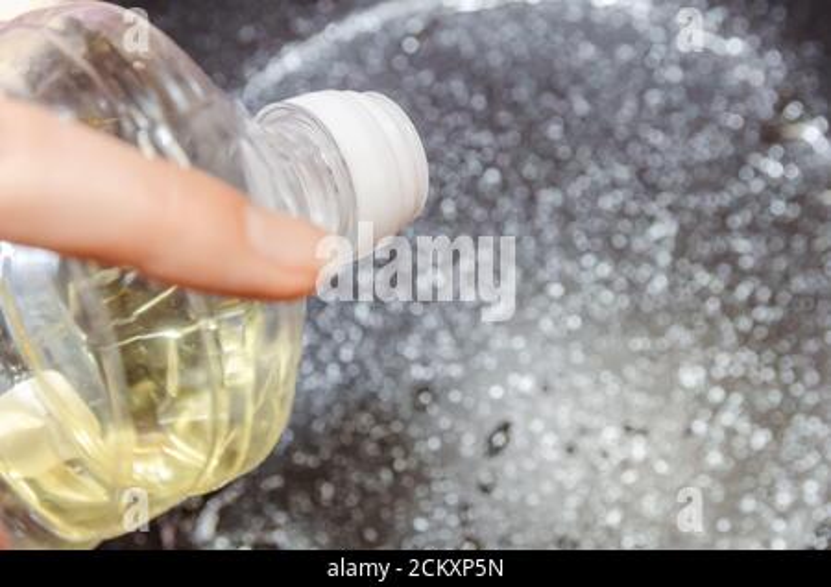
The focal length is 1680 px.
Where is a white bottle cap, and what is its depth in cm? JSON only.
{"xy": [375, 155], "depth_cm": 30.4}
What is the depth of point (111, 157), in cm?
23.8
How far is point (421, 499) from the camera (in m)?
0.402
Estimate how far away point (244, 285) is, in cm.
24.7
